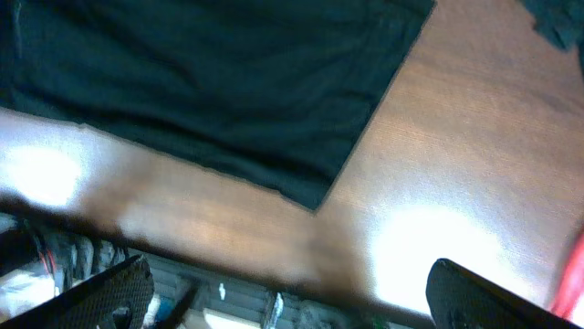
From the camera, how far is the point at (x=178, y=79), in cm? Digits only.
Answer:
38.3
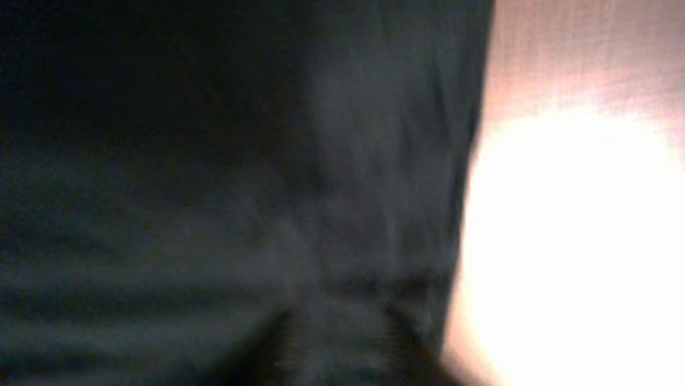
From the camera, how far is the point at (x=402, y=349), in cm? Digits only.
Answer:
7.1
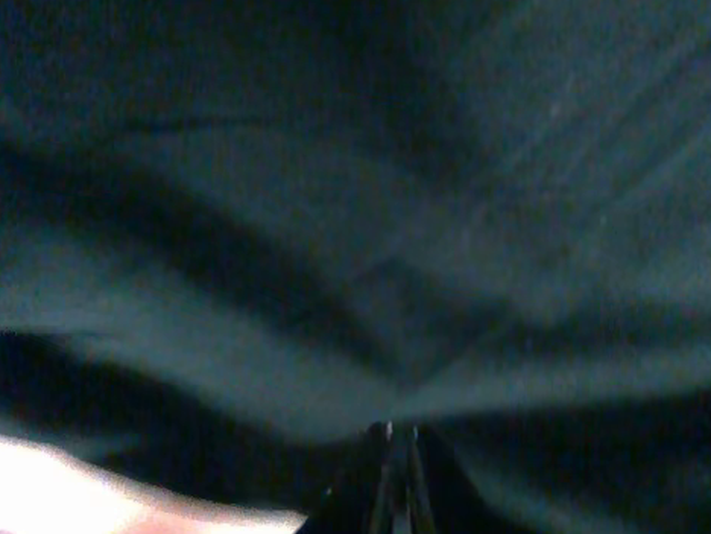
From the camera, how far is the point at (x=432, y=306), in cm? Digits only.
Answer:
16.6
